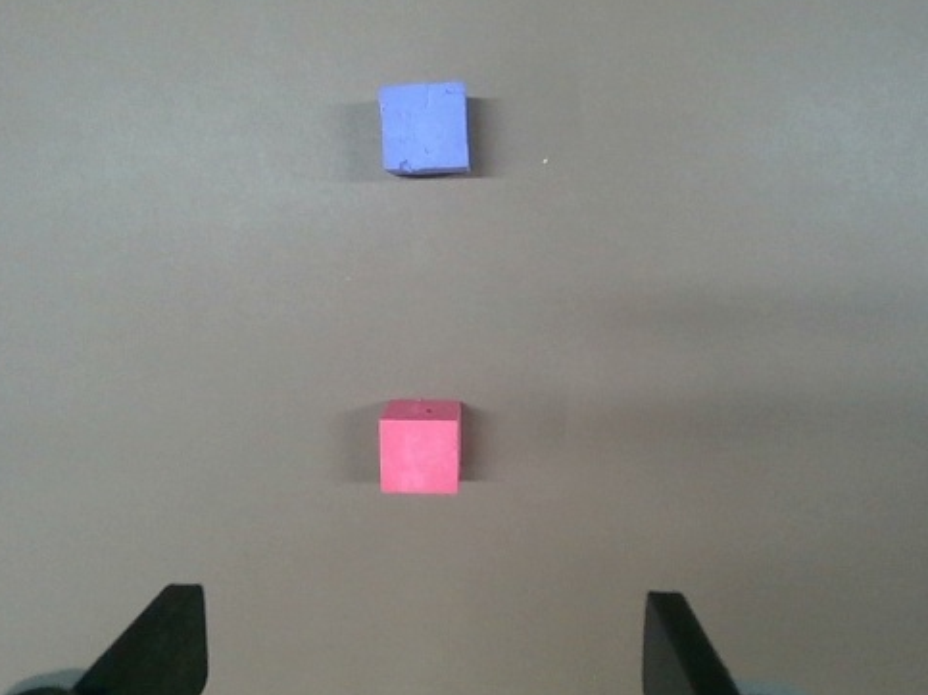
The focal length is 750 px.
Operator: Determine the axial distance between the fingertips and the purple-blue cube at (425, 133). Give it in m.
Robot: Approx. 0.382 m.
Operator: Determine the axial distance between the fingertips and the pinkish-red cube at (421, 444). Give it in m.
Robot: Approx. 0.403 m.
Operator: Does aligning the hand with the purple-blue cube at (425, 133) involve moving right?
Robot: No.
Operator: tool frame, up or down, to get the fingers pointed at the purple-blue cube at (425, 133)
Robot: Up.
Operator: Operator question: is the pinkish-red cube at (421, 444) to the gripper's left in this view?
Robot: Yes.
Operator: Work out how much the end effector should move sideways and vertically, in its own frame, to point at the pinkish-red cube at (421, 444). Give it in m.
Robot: Left 0.029 m, then down 0.044 m.
